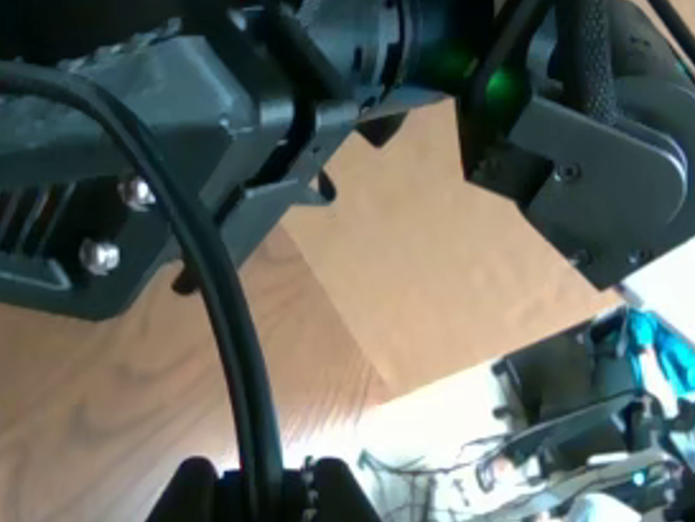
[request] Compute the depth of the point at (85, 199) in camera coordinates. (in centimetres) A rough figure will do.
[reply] 15 cm.
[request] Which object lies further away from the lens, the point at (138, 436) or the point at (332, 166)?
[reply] The point at (332, 166).
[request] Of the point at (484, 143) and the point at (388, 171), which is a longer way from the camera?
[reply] The point at (388, 171).
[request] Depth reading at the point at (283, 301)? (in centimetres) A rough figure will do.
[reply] 93 cm.
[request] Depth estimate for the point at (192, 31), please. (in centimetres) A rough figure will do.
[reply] 14 cm.
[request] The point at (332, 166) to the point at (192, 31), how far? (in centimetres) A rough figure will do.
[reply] 84 cm.
